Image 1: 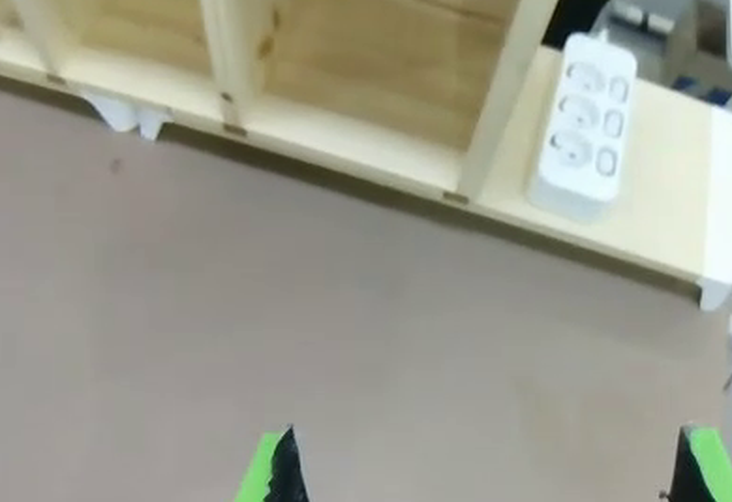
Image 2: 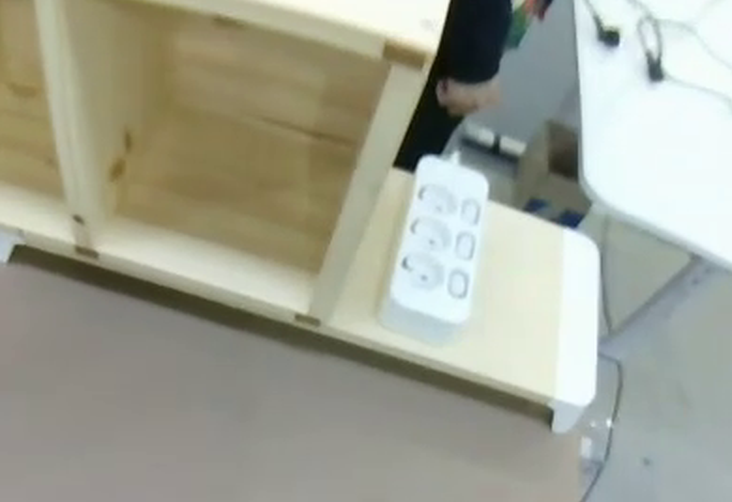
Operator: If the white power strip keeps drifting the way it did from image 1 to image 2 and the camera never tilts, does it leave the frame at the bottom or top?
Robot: bottom
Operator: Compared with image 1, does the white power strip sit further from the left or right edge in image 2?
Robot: right
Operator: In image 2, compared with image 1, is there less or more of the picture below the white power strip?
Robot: less
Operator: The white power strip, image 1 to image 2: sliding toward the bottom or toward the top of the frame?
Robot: toward the bottom
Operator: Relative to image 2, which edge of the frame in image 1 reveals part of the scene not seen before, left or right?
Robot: left
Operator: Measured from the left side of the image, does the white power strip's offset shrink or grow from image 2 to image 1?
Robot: grow
